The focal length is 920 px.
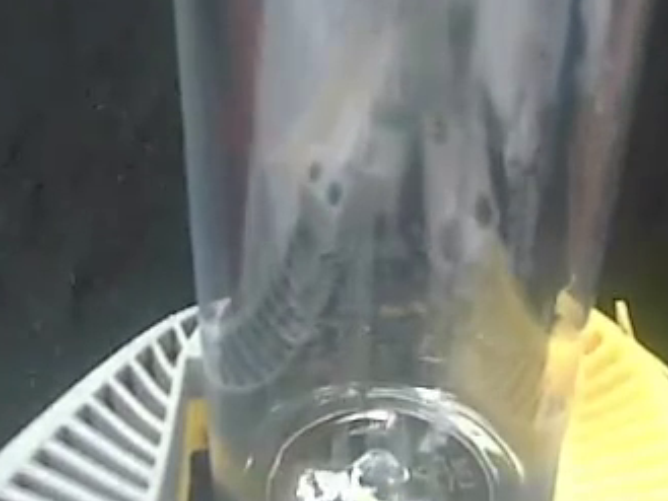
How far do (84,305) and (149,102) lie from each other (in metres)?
0.063

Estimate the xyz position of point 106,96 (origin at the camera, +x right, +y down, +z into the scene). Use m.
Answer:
(-0.070, -0.047, 0.282)

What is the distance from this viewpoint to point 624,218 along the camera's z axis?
23.5 cm

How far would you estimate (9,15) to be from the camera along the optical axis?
11.65 inches

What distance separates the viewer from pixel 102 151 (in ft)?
0.913

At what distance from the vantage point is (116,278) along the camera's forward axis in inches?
10.47

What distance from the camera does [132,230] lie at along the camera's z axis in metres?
0.268

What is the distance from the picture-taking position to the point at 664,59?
23.9 centimetres

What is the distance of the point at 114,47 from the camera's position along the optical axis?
284 millimetres

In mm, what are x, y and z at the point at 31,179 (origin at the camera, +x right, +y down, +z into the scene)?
(-92, -22, 282)

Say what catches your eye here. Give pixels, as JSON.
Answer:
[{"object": "clear bottle", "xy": [419, 27]}]

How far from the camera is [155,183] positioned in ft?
0.891
